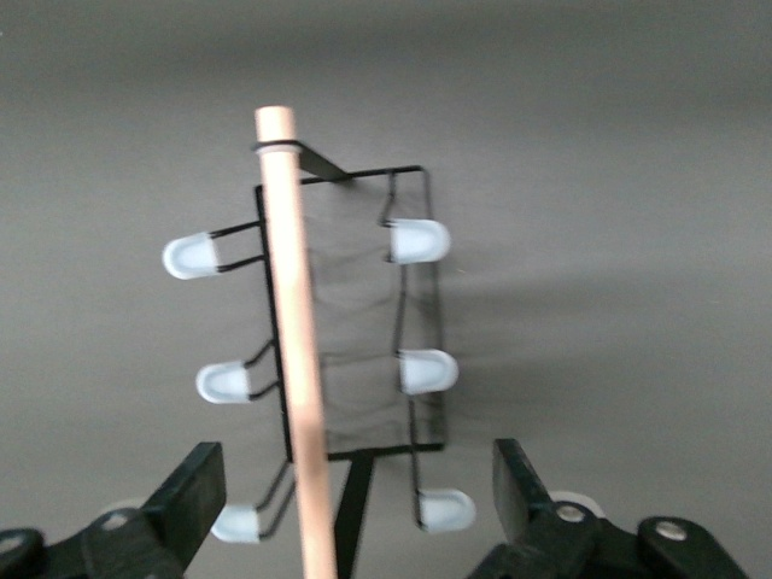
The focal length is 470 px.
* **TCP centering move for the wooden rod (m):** left: 0.032, up: 0.112
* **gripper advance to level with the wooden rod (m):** 0.027
